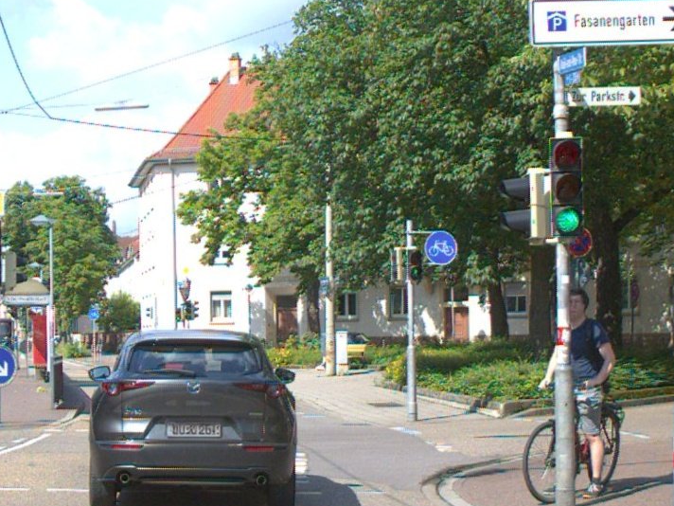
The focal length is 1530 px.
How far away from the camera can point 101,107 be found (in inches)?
1864

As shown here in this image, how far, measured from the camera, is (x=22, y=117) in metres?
25.5

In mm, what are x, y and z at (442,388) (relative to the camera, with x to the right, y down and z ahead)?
(2251, 2792, 33140)

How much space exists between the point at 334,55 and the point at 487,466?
17.0m

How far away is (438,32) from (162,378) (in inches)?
770

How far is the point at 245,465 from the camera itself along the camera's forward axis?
12249mm

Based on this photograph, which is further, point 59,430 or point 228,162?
point 228,162

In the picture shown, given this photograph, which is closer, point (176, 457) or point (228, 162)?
point (176, 457)

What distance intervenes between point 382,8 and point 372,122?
2477 millimetres

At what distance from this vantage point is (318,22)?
1412 inches

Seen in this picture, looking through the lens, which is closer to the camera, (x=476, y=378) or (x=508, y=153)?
(x=476, y=378)

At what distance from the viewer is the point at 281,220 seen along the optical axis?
207 feet

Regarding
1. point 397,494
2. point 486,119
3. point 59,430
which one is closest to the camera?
point 397,494

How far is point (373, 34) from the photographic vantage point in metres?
33.1

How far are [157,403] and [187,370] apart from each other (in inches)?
14.1

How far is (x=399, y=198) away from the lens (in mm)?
33993

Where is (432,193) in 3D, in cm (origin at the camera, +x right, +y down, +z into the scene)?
(203, -121, 3349)

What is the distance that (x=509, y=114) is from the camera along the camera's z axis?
31.4 meters

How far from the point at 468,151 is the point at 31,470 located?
17247mm

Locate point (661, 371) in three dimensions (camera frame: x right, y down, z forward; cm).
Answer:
(708, 250, 3443)

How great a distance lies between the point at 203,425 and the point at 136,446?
561 mm

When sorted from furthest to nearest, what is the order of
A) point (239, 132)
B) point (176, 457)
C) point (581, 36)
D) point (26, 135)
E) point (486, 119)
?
point (239, 132) > point (486, 119) > point (26, 135) > point (581, 36) > point (176, 457)

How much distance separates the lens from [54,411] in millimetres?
28423
